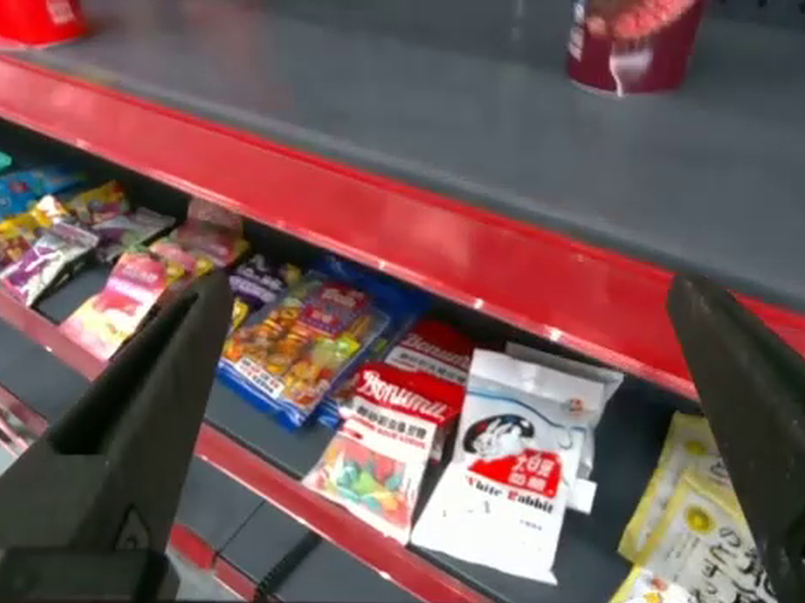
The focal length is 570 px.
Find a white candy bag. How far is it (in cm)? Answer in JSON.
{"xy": [495, 510], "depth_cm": 53.3}
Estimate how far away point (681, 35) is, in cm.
27.8
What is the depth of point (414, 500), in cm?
55.1
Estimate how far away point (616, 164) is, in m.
0.243
